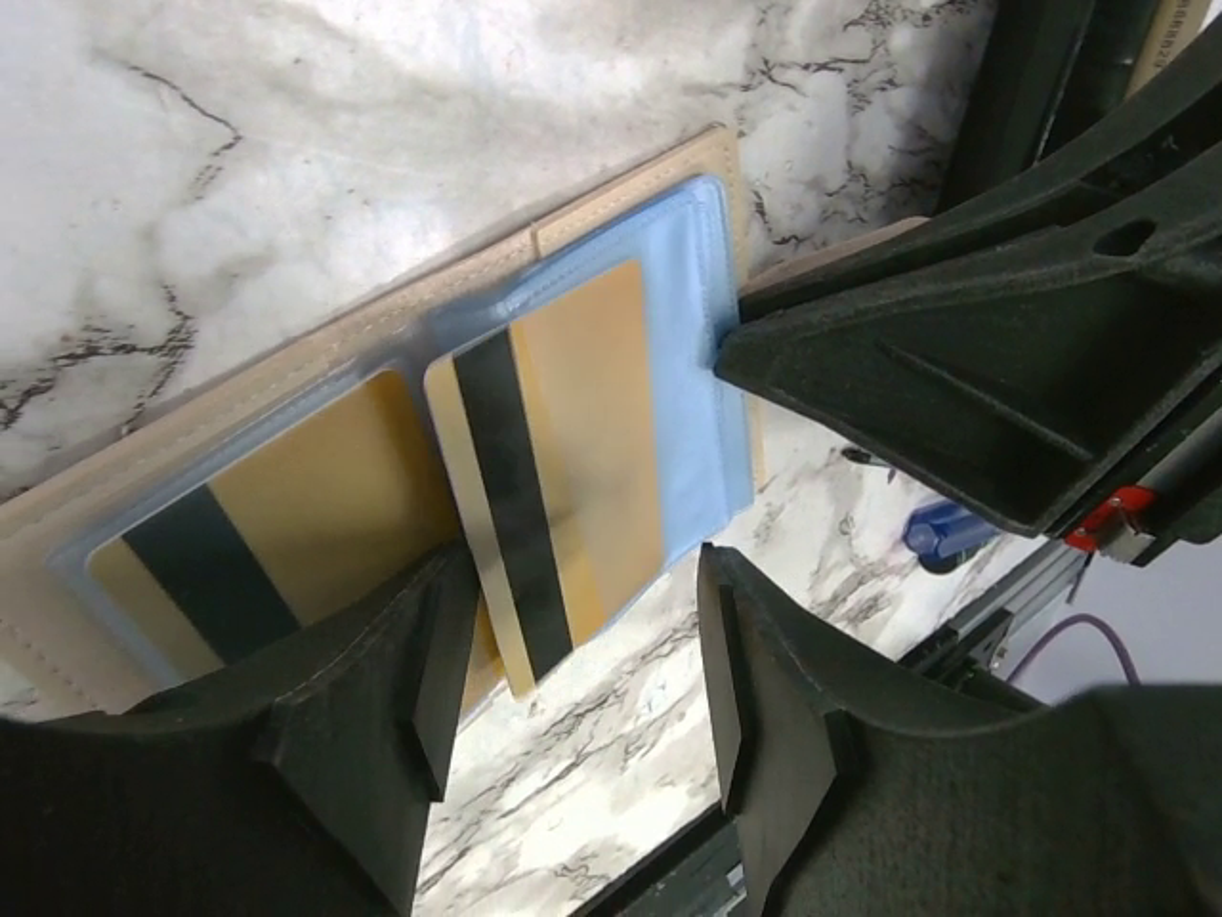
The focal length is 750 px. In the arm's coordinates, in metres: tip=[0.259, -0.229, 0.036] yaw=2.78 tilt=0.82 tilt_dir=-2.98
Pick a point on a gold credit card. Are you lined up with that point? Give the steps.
Gold credit card: pixel (541, 409)
Spot straight below the gripper: (544, 537)
Offset right in the picture: about 0.001 m
Offset up in the picture: about 0.028 m
Picture right, in the arm's axes = (cos(yaw), sin(yaw)) = (cos(2.78), sin(2.78)) = (-0.935, 0.354)
Picture up, in the arm's axes = (-sin(yaw), cos(yaw)) = (-0.354, -0.935)
Move = offset right * picture right + offset up * picture up = 0.001 * (-0.935, 0.354) + 0.028 * (-0.354, -0.935) = (-0.011, -0.026) m
Target = tip + move = (0.259, -0.229) + (-0.011, -0.026) = (0.248, -0.255) m
Length of the move = sqrt((-0.011)^2 + (-0.026)^2) = 0.028 m
Lined up (within 0.02 m)? 0.028 >= 0.02, so no
